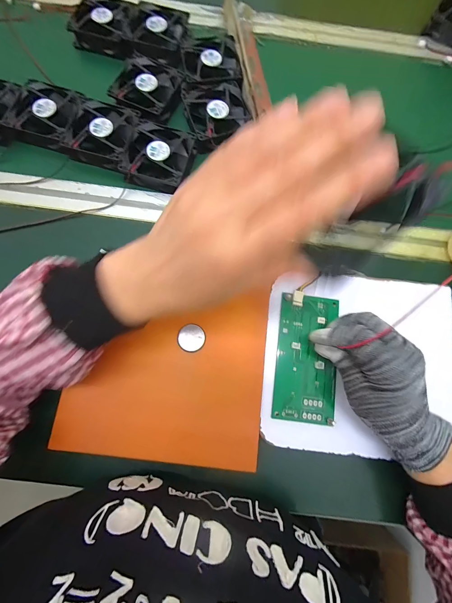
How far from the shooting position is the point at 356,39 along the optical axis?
42.2 cm

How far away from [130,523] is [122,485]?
0.142ft

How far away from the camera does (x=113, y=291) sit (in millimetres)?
181

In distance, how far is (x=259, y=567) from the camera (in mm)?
182

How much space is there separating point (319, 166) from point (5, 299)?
219 mm

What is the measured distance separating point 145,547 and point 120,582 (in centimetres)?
2.2

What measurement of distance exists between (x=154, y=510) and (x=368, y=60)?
2.158 feet

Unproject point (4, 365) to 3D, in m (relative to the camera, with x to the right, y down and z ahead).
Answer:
(-0.153, 0.044, 0.184)

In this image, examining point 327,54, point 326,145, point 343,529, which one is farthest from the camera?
point 343,529

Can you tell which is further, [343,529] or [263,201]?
[343,529]

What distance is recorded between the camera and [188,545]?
18.8cm

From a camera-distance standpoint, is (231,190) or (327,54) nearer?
(231,190)

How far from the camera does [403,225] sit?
34.7cm

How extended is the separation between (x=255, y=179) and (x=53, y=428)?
28.4 cm

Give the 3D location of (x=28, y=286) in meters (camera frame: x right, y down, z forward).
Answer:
(-0.139, -0.011, 0.187)

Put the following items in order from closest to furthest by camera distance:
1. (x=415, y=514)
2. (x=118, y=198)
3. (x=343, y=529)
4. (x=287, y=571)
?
1. (x=287, y=571)
2. (x=415, y=514)
3. (x=118, y=198)
4. (x=343, y=529)

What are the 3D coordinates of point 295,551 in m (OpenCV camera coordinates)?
(0.053, 0.189, 0.201)

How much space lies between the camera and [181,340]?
11.13 inches

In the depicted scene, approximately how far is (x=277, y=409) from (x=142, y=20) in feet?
1.821

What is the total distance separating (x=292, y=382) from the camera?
11.15 inches

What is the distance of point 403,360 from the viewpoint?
21.2 cm

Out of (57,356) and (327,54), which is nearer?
(57,356)

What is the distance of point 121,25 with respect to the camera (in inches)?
15.28
